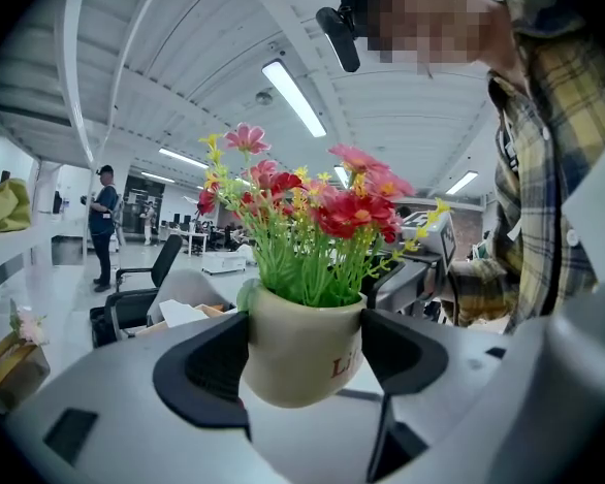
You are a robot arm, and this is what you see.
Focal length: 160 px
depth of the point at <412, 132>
Roughly 184.7 cm from the viewpoint.

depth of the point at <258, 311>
Roughly 8.0 cm from the viewpoint.

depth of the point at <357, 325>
Roughly 8.2 cm from the viewpoint.

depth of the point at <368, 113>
Roughly 174.7 cm from the viewpoint.

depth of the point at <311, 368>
Roughly 7.3 cm from the viewpoint.

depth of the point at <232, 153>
Roughly 328.4 cm from the viewpoint.

